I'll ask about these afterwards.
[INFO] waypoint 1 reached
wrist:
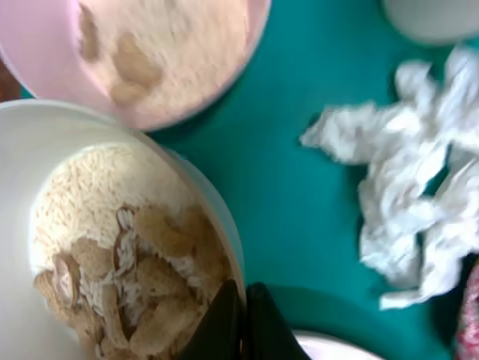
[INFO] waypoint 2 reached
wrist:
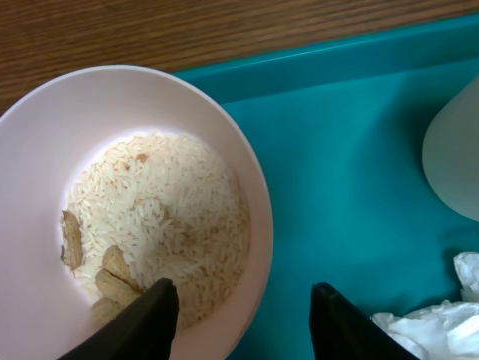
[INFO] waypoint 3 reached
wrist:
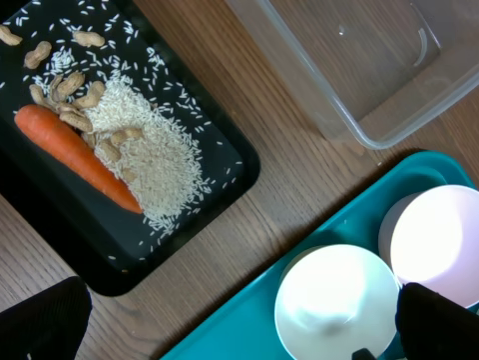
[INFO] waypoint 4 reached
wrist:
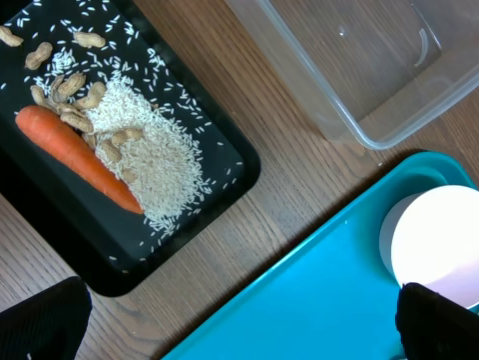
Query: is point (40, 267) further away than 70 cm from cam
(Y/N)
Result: N
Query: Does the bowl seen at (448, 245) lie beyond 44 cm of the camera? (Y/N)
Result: N
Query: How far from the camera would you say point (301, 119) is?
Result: 32.8 cm
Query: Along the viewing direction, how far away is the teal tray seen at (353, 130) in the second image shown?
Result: 15.1 cm
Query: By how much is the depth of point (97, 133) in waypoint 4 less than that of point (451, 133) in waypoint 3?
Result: 4.5 cm
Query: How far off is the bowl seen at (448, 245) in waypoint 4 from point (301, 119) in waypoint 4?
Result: 20.0 cm
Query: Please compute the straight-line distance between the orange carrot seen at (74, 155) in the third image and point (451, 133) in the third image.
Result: 38.0 cm
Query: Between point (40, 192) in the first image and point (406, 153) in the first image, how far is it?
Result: 14.8 cm
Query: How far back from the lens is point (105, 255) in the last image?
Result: 31.5 cm
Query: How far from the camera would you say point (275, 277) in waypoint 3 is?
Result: 32.9 cm
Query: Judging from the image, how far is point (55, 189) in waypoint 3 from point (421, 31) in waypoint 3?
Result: 40.0 cm
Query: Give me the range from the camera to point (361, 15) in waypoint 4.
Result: 32.7 cm
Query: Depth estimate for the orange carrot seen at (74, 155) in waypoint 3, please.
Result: 28.8 cm
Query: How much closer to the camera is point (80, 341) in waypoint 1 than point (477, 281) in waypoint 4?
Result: 17.5 cm
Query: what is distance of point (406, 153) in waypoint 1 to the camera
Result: 12.8 cm
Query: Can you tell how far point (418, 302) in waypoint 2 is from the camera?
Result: 14.1 cm
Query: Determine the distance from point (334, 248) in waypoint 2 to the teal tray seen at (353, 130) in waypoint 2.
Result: 5.5 cm
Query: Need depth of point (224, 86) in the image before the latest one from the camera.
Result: 32.0 cm
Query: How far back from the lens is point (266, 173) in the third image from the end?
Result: 15.5 cm
